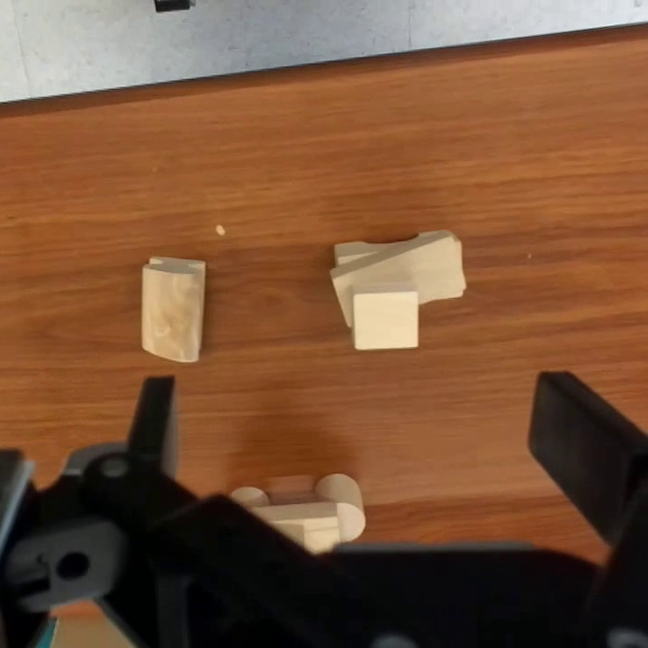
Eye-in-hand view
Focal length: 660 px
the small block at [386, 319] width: 3.3 cm
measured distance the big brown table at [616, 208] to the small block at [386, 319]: 14.5 cm
